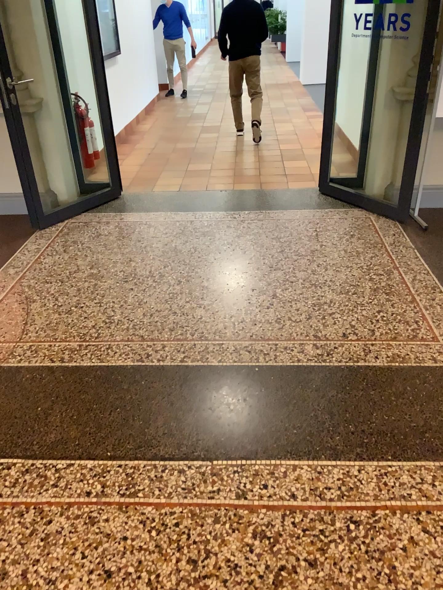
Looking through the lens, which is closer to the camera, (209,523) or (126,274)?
(209,523)

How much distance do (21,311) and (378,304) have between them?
2001 mm

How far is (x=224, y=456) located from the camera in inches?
71.1

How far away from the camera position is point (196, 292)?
2.88 meters

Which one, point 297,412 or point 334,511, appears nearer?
point 334,511

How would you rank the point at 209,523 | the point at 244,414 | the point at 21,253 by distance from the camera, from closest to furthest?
the point at 209,523 → the point at 244,414 → the point at 21,253

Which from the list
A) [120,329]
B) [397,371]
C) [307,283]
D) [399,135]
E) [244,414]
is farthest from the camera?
[399,135]

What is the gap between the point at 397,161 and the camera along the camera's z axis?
380cm

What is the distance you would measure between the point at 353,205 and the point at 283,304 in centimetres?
168

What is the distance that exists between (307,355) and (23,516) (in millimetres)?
1350

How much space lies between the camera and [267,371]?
2.25m

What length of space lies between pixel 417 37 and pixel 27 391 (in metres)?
3.12

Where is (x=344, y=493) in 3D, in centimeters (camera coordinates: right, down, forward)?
(42, 69, 166)

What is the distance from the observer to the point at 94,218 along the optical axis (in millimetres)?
4004

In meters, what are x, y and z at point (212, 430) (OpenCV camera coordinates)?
(-0.03, 0.56, 1.92)

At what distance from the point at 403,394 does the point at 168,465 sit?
102 cm

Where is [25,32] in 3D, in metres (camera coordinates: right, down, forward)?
(-1.41, -1.86, 3.55)

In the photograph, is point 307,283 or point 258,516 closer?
point 258,516

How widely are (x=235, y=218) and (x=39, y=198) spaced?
1.61m

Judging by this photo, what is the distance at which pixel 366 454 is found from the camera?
1795 millimetres

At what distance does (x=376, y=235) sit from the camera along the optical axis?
3.52 m

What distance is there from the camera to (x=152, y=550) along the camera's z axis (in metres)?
1.51

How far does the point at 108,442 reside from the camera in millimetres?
1879
